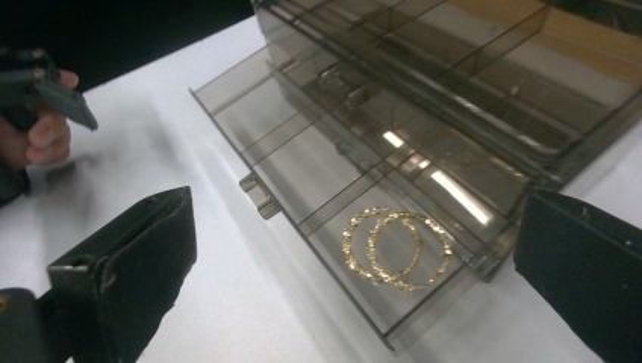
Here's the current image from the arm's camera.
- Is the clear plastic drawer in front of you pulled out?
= Yes, the drawer is pulled out from its case.
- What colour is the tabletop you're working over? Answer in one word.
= White
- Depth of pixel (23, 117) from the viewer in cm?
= 24.4
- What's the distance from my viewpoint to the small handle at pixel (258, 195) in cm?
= 20.3
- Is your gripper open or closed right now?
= It's open.
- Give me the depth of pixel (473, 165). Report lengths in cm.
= 14.2
